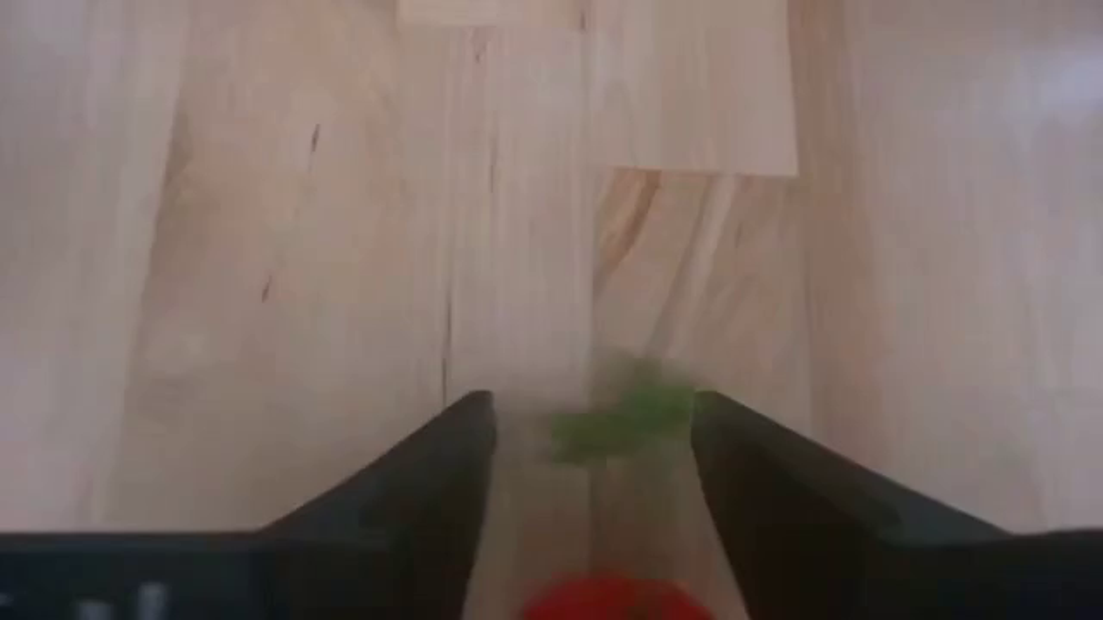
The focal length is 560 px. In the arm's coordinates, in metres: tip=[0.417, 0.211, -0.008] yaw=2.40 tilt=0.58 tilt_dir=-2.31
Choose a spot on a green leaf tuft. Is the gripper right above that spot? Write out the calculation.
Green leaf tuft: at (624, 419)
Spot straight below the gripper: (601, 408)
Offset right in the picture ≈ 0.005 m
Offset up in the picture ≈ -0.002 m
Picture right, in the arm's axes = (cos(yaw), sin(yaw)) = (cos(2.40), sin(2.40)) = (-0.737, 0.675)
Picture up, in the arm's axes = (-sin(yaw), cos(yaw)) = (-0.675, -0.737)
Move = offset right * picture right + offset up * picture up = 0.005 * (-0.737, 0.675) + (-0.002) * (-0.675, -0.737) = (-0.002, 0.005) m
New position = tip + move = (0.417, 0.211) + (-0.002, 0.005) = (0.415, 0.216) m
Length of the move = sqrt((-0.002)^2 + 0.005^2) = 0.005 m
Lined up (within 0.02 m)? 0.005 < 0.02, so yes
